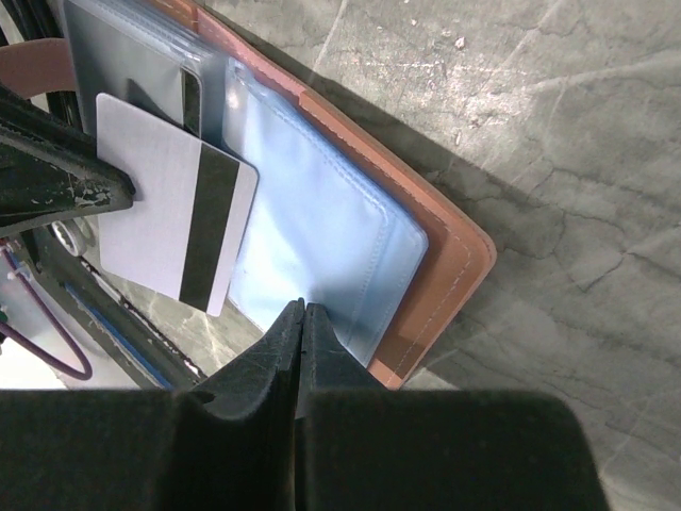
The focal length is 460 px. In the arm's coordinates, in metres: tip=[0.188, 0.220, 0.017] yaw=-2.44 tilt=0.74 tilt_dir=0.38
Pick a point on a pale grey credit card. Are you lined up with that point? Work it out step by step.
Pale grey credit card: at (169, 240)
Spot straight below the gripper: (323, 297)
Error right in the image: about -0.057 m
Error up in the image: about 0.008 m
Image right, in the arm's axes = (cos(yaw), sin(yaw)) = (cos(-2.44), sin(-2.44)) = (-0.764, -0.645)
Image up, in the arm's axes = (-sin(yaw), cos(yaw)) = (0.645, -0.764)
Move = error right * image right + error up * image up = -0.057 * (-0.764, -0.645) + 0.008 * (0.645, -0.764) = (0.049, 0.031) m
New position = tip + move = (0.188, 0.220) + (0.049, 0.031) = (0.237, 0.251) m
Distance to move = sqrt(0.049^2 + 0.031^2) = 0.058 m
Lined up (within 0.02 m)? 0.058 >= 0.02, so no
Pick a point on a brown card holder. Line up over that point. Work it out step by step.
Brown card holder: at (31, 64)
Spot straight below the gripper: (323, 297)
Error right in the image: about -0.124 m
Error up in the image: about 0.059 m
Image right, in the arm's axes = (cos(yaw), sin(yaw)) = (cos(-2.44), sin(-2.44)) = (-0.764, -0.645)
Image up, in the arm's axes = (-sin(yaw), cos(yaw)) = (0.645, -0.764)
Move = error right * image right + error up * image up = -0.124 * (-0.764, -0.645) + 0.059 * (0.645, -0.764) = (0.133, 0.035) m
New position = tip + move = (0.188, 0.220) + (0.133, 0.035) = (0.321, 0.255) m
Distance to move = sqrt(0.133^2 + 0.035^2) = 0.138 m
Lined up before moving (within 0.02 m)? 0.138 >= 0.02, so no
